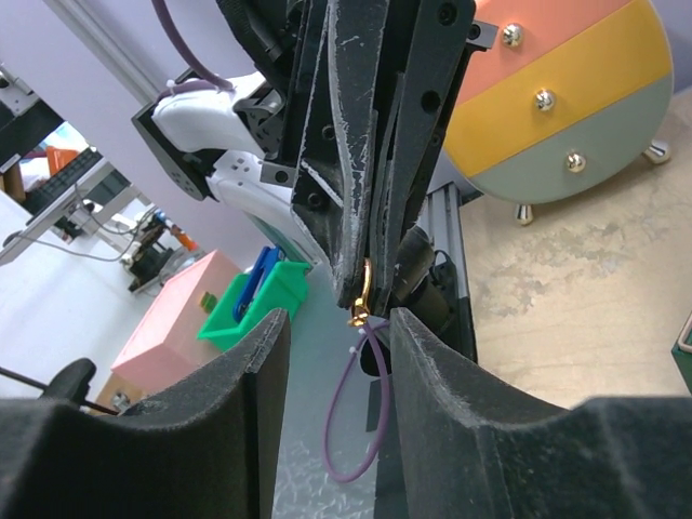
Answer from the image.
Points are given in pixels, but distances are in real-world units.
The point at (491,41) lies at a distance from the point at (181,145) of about 0.380m.
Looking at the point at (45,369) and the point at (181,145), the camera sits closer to the point at (181,145).
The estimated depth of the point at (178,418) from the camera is 0.060m.
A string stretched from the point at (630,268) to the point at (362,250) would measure 0.396m.
